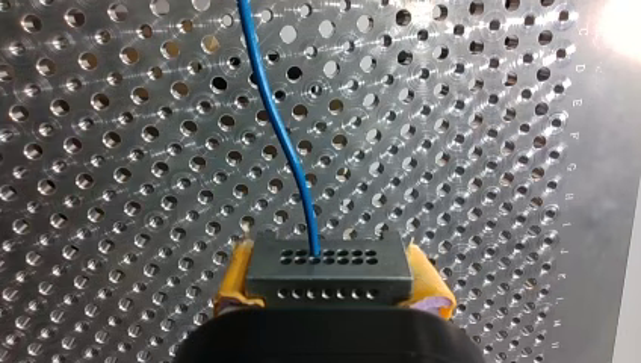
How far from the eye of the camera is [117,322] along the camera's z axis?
0.927ft

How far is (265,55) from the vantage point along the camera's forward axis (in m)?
0.235

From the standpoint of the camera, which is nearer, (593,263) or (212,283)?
(212,283)

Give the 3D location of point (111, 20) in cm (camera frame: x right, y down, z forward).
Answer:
(-10.2, -8.4, 22.0)

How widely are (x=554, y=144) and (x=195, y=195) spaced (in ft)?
0.705

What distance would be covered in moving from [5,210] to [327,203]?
17.6 centimetres

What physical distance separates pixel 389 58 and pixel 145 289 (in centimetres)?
19.5

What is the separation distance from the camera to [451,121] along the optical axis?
0.861ft

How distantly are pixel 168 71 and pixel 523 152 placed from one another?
208 mm

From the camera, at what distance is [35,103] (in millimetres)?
229

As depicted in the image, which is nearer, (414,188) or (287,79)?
(287,79)

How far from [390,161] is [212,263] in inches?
4.85

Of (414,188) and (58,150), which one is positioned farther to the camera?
(414,188)

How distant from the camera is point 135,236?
261 mm

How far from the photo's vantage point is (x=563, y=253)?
12.11 inches

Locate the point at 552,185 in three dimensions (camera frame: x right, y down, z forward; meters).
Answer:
(0.146, -0.006, 0.289)

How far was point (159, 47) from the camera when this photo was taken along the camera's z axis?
0.746 ft

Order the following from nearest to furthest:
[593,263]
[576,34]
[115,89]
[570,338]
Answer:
[115,89] < [576,34] < [593,263] < [570,338]

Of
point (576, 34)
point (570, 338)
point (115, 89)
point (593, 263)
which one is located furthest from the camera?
point (570, 338)

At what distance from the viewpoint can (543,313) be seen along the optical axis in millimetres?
326

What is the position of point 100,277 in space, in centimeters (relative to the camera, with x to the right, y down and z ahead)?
(-13.0, 4.9, 26.8)

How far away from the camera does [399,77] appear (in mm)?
249

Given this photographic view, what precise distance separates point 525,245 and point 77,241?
0.275 metres
